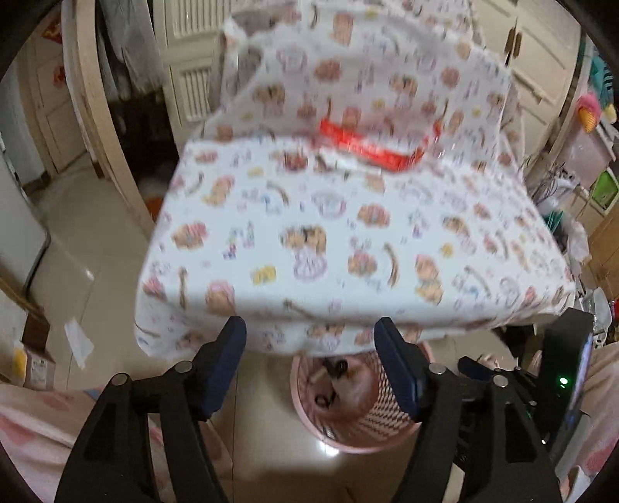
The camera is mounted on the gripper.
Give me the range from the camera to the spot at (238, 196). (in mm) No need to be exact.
219 millimeters

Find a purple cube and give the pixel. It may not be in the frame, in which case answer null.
null

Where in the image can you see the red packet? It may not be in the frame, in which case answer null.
(371, 145)

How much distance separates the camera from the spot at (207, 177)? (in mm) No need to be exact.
235 millimeters

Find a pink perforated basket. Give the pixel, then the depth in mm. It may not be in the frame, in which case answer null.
(391, 422), 332 millimeters

